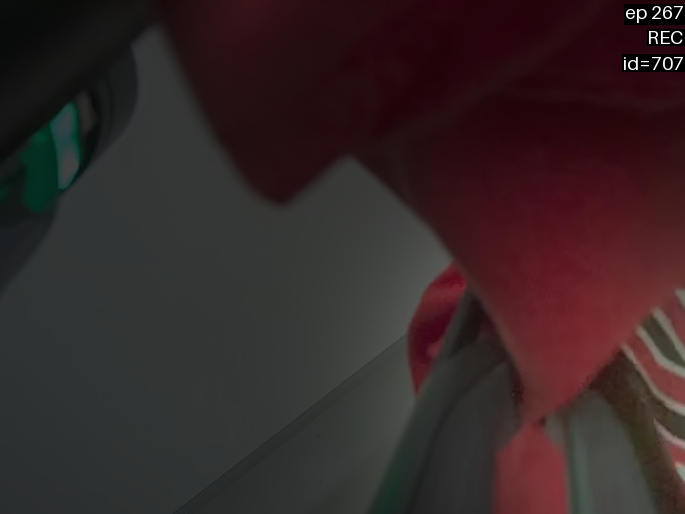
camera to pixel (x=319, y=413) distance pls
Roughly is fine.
82 cm

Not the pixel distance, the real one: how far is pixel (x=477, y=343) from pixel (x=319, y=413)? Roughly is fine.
76 cm

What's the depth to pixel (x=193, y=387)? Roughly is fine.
71 cm

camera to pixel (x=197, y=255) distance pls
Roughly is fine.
66 cm

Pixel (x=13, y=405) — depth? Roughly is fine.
64 cm

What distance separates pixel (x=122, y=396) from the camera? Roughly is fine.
68 cm

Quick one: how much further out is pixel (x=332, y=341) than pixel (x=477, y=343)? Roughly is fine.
69 cm

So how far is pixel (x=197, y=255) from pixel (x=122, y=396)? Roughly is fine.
15 cm

